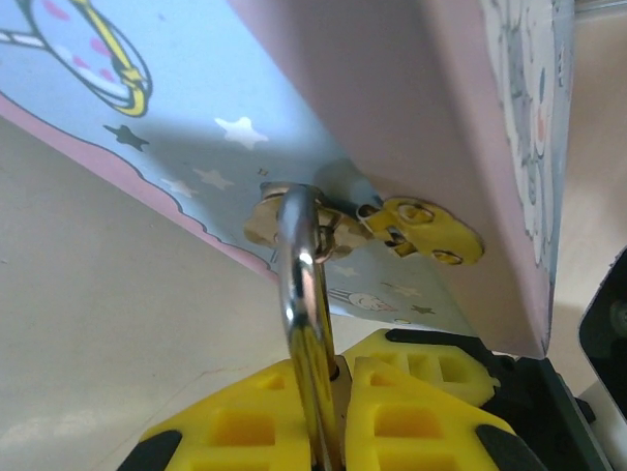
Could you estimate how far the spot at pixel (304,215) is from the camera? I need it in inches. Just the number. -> 2.7
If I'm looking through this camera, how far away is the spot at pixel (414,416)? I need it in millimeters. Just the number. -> 71
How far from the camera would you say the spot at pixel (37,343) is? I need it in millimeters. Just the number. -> 89
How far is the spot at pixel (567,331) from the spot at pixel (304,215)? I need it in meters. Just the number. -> 0.653
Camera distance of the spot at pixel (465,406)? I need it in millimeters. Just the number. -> 69
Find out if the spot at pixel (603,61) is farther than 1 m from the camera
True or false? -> false
